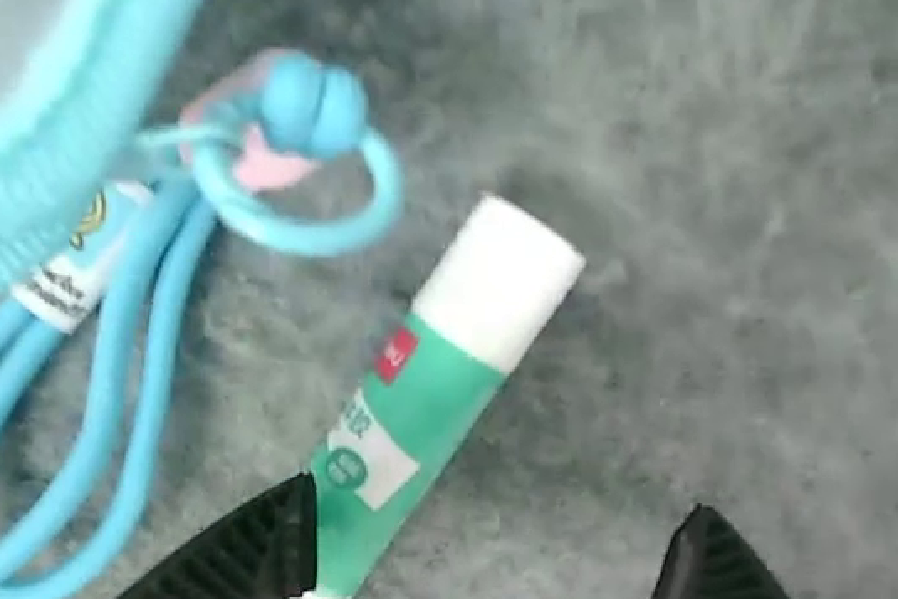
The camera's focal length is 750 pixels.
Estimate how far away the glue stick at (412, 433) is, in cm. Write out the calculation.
Physical size ≈ 2.1 cm
Opposite edges: (354, 394), (450, 459)
Apparent size = √((450 - 354)² + (459 - 394)²) = 116 px
Depth = focal length × physical size / apparent size = 750 × 2.1 / 116 = 13.6 cm
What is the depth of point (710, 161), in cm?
13.1
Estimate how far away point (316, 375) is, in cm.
14.1
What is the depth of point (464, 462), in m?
0.144
